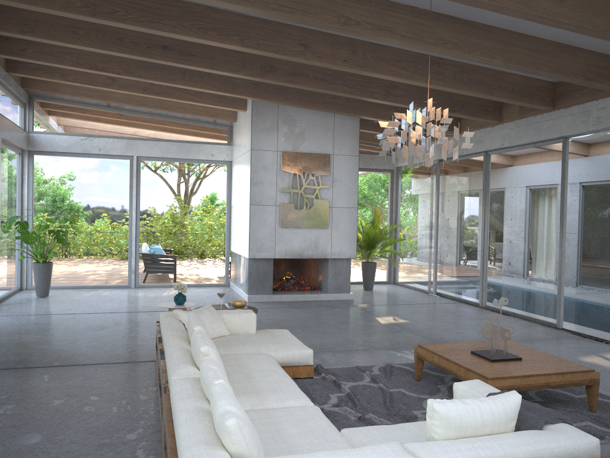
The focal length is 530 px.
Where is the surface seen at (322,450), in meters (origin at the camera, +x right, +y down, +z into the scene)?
(0.09, 1.14, 2.72)

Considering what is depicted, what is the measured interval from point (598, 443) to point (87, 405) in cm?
353

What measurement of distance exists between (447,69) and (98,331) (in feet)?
18.6

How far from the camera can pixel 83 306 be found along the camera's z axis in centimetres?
847

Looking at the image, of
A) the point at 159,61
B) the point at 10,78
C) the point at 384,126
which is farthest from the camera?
the point at 10,78

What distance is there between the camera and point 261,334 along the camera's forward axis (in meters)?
5.35

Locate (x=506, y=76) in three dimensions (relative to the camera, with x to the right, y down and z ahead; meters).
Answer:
(2.77, -2.10, 7.27)

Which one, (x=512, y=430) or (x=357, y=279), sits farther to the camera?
(x=357, y=279)

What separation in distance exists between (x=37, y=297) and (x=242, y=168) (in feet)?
14.1

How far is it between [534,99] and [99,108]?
7.94m

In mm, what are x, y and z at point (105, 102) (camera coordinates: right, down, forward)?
(-3999, -2521, 10569)

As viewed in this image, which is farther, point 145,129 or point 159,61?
point 145,129

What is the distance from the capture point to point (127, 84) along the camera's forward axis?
29.8 feet

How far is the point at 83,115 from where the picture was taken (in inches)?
411

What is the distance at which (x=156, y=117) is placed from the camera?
10.8 meters

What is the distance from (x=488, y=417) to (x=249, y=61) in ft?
20.1

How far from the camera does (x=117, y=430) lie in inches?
144

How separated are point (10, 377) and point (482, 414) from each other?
13.8 ft

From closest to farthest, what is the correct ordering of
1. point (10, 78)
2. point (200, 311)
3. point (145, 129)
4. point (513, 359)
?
1. point (513, 359)
2. point (200, 311)
3. point (10, 78)
4. point (145, 129)

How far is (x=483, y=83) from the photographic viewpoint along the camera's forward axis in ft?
23.5

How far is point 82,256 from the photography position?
34.5 feet

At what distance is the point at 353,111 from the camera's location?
30.0ft

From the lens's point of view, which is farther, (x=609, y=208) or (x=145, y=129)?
(x=609, y=208)
